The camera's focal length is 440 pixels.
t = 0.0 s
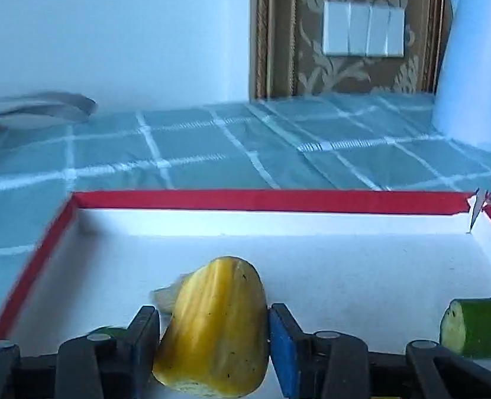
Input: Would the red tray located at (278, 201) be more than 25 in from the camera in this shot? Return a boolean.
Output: False
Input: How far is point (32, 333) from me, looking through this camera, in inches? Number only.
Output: 8.5
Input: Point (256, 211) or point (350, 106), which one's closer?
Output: point (256, 211)
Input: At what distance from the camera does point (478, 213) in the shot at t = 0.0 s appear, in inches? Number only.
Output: 12.6
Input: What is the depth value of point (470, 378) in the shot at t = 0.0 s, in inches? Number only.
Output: 3.1
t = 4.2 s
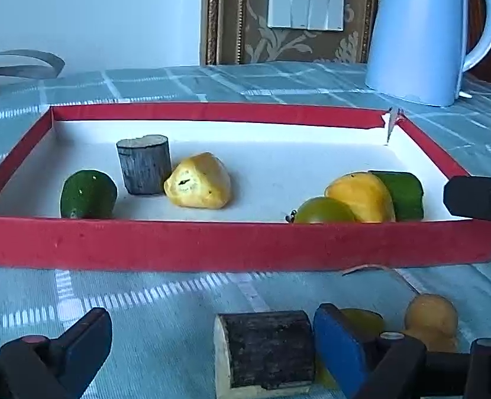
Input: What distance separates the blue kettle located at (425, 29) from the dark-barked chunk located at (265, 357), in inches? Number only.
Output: 23.2
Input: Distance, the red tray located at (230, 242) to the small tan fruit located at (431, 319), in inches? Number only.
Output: 4.1
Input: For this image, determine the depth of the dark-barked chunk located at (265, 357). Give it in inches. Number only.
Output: 5.5
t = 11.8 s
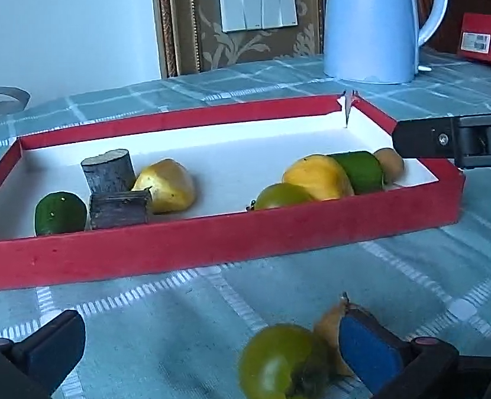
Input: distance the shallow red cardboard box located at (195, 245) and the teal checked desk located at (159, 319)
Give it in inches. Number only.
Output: 1.8
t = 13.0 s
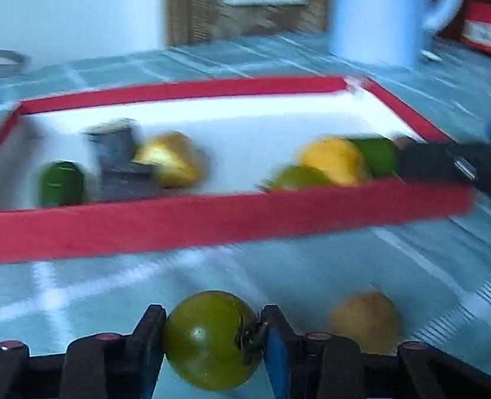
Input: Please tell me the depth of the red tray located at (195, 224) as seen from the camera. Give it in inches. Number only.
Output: 8.7
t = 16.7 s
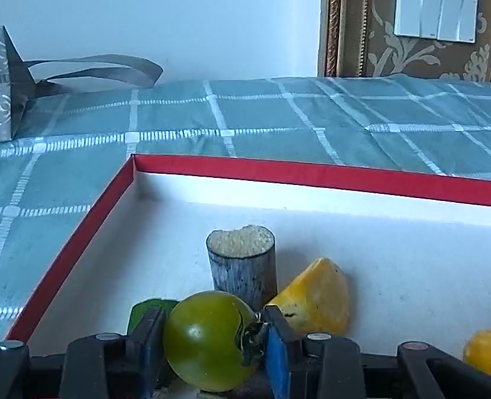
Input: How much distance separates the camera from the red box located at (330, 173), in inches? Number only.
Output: 11.9
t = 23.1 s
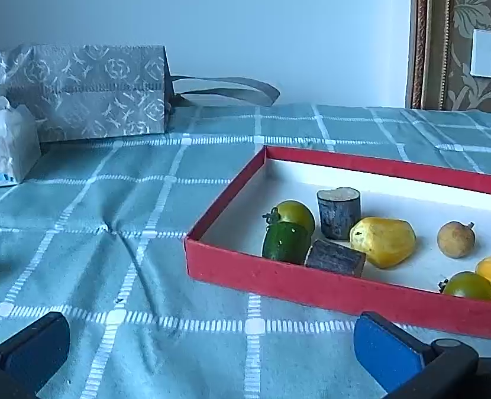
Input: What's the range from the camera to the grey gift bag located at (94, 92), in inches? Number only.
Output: 21.7
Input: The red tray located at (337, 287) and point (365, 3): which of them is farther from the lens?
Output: point (365, 3)
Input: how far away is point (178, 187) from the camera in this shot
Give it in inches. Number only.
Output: 17.7
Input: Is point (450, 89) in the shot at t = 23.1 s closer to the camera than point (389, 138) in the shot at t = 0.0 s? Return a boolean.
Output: False
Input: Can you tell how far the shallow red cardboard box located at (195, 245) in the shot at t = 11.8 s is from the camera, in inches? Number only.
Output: 9.1
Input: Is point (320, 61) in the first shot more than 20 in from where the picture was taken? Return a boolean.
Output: True
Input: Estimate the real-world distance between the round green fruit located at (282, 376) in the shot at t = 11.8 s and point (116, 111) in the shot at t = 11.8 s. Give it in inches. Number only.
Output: 17.8
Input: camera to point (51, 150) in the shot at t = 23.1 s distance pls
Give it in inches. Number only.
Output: 21.5
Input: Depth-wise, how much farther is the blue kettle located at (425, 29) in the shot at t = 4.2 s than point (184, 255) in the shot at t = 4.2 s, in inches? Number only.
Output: 13.9
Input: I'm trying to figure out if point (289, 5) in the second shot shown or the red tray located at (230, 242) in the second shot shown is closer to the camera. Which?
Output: red tray located at (230, 242) in the second shot shown
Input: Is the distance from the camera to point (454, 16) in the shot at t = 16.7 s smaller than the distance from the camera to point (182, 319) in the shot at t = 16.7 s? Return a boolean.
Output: False
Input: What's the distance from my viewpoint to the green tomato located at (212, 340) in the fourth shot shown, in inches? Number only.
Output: 5.0
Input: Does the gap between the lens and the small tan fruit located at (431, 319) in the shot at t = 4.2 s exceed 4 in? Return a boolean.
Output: True
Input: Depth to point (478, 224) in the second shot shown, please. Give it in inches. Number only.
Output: 9.3
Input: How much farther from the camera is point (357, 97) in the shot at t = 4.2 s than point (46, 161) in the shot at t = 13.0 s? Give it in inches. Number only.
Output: 10.6
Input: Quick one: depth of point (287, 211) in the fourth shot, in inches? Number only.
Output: 9.0
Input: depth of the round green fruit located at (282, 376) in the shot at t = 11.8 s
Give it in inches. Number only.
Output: 5.7
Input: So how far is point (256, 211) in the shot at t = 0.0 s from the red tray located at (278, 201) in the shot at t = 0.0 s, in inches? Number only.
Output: 0.7
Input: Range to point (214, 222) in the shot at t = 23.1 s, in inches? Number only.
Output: 13.7
